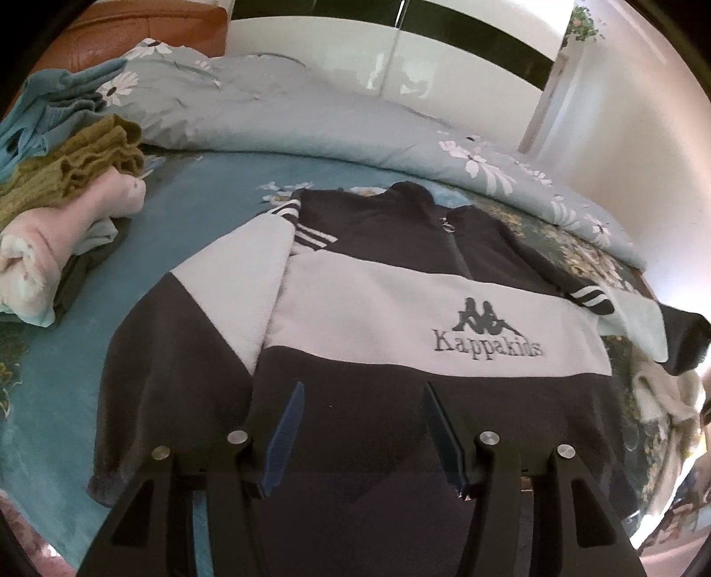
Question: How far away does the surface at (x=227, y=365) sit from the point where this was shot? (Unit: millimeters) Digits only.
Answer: 161

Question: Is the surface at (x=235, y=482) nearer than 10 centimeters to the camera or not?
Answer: Yes

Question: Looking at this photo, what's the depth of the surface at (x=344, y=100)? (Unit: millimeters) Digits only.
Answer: 778

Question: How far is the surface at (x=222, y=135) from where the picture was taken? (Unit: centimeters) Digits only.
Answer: 42.2

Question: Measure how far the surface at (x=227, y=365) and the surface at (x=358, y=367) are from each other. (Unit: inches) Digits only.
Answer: 3.5

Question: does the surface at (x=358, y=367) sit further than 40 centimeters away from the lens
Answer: No

